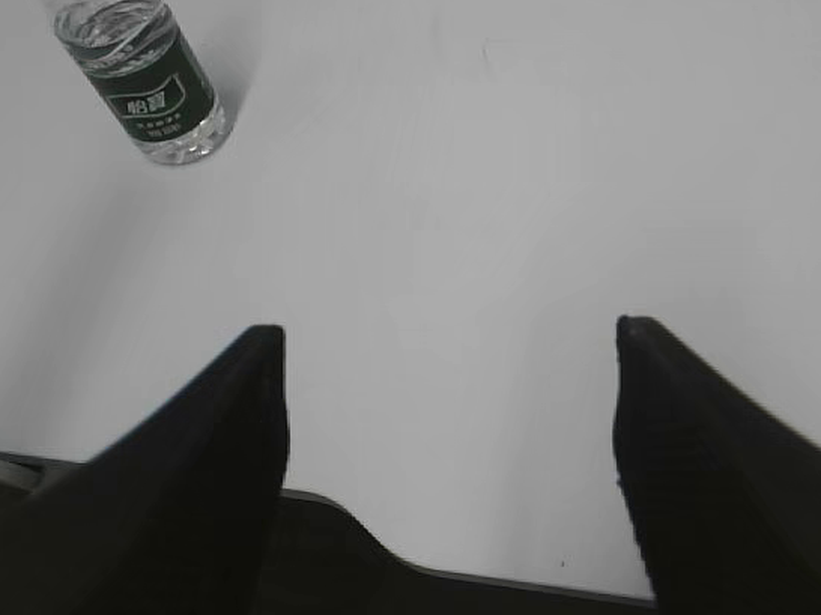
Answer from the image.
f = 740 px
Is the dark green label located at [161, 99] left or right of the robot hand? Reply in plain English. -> Left, judging by the image.
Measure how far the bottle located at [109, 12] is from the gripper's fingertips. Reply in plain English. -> approx 32.8 cm
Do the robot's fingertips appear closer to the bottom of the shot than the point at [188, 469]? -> No.
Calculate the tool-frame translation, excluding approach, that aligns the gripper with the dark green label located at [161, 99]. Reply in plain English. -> Shift 15.5 cm to the left and 3.3 cm down.
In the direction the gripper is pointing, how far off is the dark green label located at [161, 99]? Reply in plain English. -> Still 31.0 cm.
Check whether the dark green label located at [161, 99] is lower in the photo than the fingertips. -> No.
